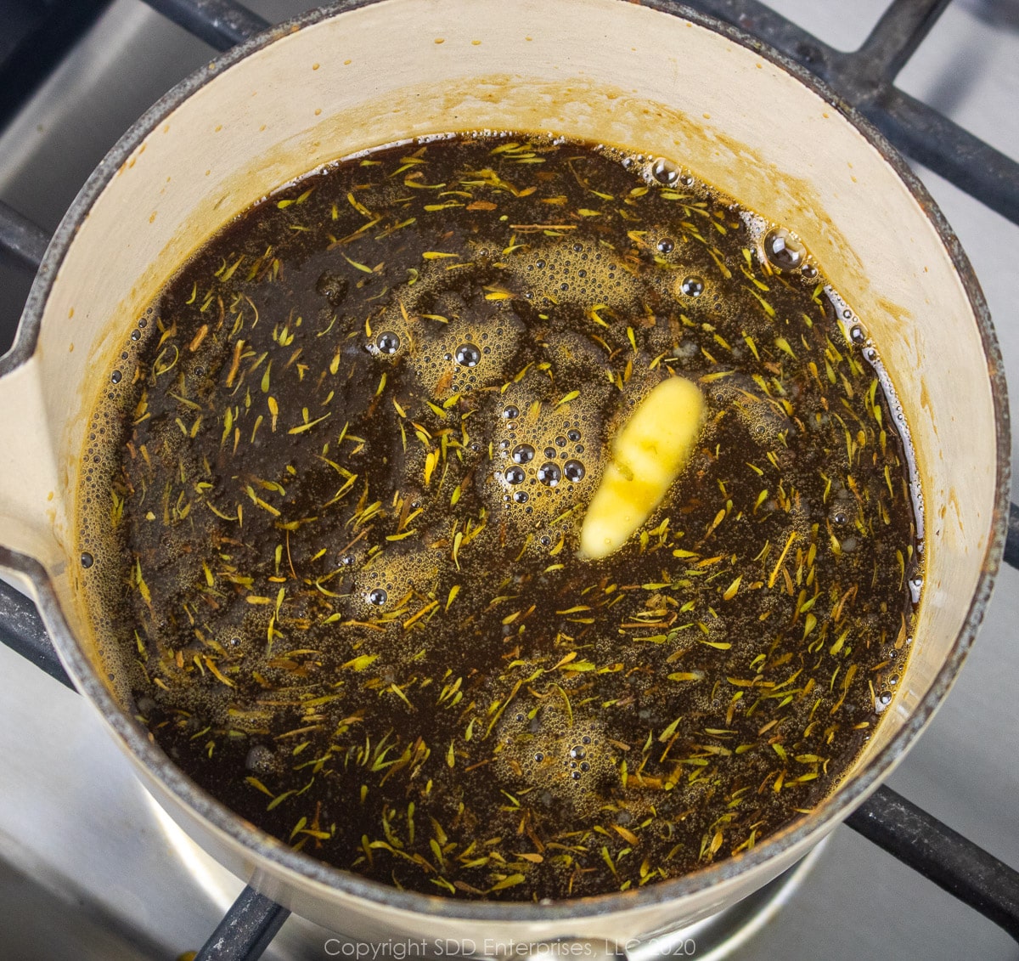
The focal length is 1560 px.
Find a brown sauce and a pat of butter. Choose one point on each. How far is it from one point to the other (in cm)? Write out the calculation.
Brown sauce: at (453, 520), depth ≈ 25.8 cm
Pat of butter: at (643, 464), depth ≈ 26.3 cm
Difference in the image plane ≈ 3.3 cm
Depth difference = 26.3 - 25.8 = 0.5 cm
Total distance = sqrt(difference in the image plane^2 + depth difference^2) = sqrt(3.3^2 + 0.5^2) = 3.3 cm
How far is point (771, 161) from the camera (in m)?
0.26
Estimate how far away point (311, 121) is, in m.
0.26
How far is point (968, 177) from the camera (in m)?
0.28
